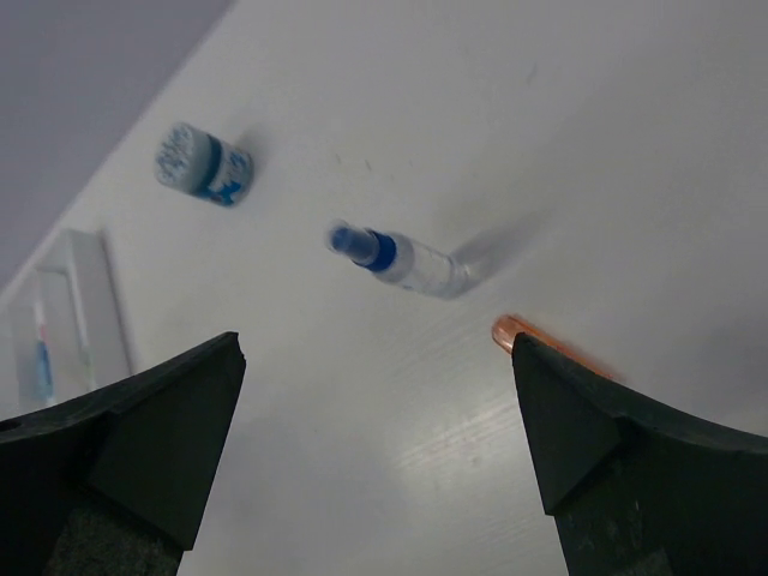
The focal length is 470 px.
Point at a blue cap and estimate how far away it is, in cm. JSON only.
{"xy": [369, 249], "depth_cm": 25.4}
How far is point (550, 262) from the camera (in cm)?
31.3
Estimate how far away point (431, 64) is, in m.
0.391
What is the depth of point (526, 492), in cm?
29.7
